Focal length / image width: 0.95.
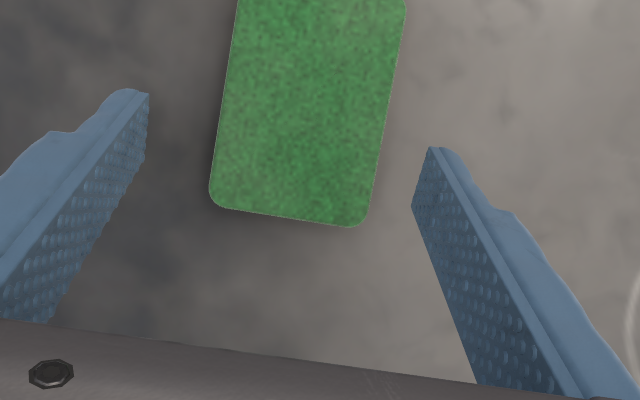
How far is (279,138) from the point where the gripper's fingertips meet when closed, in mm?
33

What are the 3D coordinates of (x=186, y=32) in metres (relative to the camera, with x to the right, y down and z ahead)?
(-0.057, -0.072, 0.260)

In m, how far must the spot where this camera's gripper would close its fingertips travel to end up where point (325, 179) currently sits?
0.039

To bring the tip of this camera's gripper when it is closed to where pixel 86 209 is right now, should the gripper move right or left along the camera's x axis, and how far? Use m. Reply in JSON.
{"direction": "left", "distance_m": 0.043}

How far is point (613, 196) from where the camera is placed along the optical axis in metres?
0.289

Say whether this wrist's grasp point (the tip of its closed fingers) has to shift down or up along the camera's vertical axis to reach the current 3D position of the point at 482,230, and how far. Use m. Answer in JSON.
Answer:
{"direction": "down", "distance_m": 0.024}

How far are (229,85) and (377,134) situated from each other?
6.1 centimetres

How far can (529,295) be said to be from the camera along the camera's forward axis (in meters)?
0.128

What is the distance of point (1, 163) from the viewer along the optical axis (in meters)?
0.261

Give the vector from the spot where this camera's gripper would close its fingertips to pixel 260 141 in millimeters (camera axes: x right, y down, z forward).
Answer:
(-12, -7, 31)

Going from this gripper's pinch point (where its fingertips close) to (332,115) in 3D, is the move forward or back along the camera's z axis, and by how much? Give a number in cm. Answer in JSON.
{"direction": "forward", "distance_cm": 3.2}

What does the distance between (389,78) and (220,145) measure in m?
0.071

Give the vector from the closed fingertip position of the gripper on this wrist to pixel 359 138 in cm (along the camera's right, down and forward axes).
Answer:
(2.7, -0.8, 3.4)

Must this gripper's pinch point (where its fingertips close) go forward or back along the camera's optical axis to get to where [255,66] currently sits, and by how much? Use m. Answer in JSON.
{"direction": "forward", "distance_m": 0.027}

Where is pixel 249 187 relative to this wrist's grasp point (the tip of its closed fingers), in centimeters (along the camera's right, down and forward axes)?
(-1.6, 1.1, 3.3)

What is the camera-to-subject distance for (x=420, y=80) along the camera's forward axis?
0.895ft

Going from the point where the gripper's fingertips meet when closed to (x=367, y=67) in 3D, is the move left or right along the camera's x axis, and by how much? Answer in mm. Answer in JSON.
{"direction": "right", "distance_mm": 30}

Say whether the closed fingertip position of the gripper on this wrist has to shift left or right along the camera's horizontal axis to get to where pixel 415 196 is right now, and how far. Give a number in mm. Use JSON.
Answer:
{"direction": "right", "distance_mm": 44}

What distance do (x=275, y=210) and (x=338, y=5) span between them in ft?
0.272

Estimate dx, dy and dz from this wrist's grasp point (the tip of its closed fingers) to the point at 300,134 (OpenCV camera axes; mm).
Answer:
(4, -10, 32)
